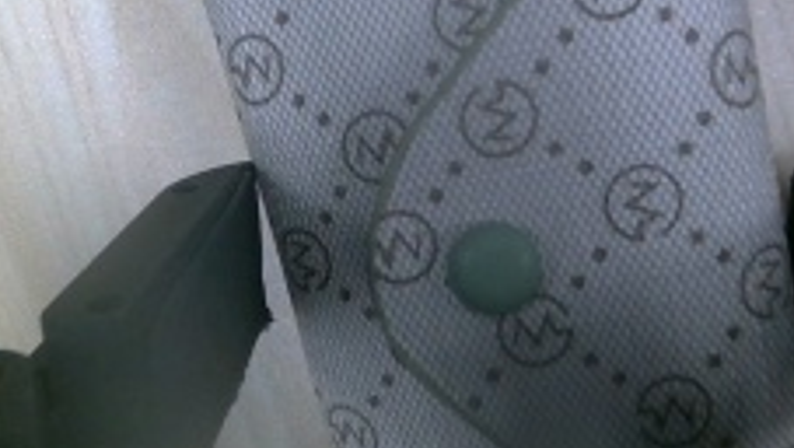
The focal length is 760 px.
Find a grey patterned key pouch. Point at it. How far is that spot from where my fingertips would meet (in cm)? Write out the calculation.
Where the fingertips would meet: at (513, 208), depth ≈ 11.2 cm
Grey patterned key pouch: at (536, 253), depth ≈ 8.4 cm
Forward = object depth − fingertip depth = 8.4 − 11.2 = -2.8 cm
Right of the fingertips ≈ 0.0 cm
Down from the fingertips ≈ 0.3 cm
Total distance = √(forward² + right² + down²) = √((-2.8)² + 0.0² + 0.3²) = 2.8 cm
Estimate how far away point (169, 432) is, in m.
0.071
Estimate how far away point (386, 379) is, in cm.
9.6
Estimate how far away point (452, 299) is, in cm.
8.6
